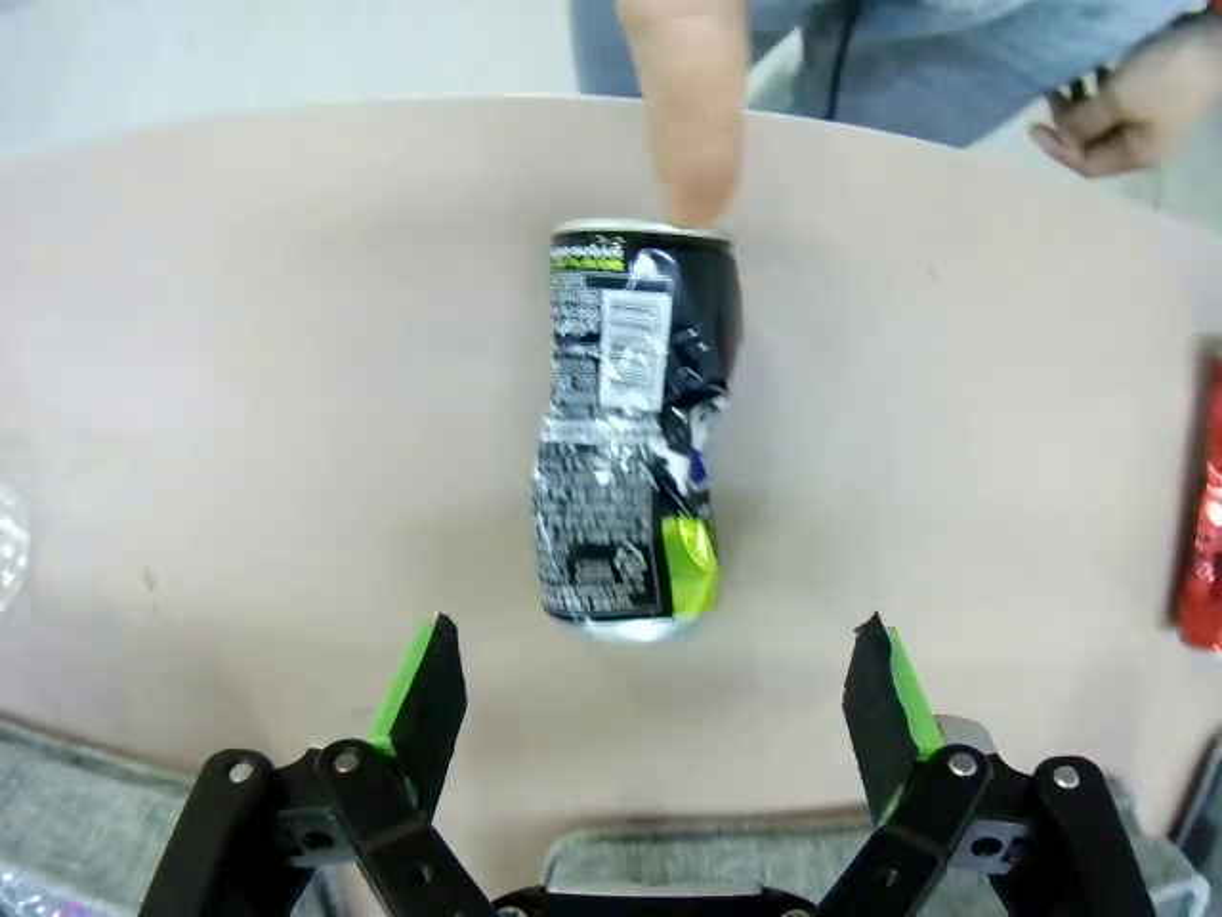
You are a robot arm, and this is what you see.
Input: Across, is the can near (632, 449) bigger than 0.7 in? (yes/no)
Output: yes
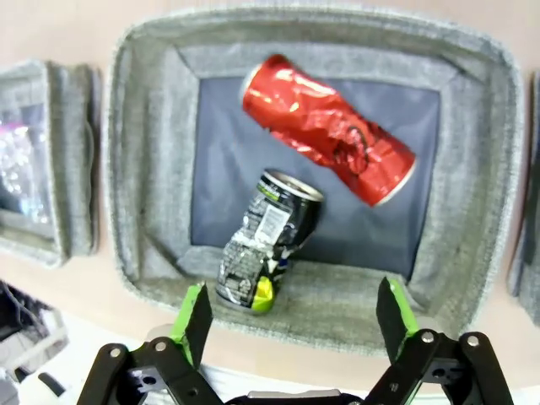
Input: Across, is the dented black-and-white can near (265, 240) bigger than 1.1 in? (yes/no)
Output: yes
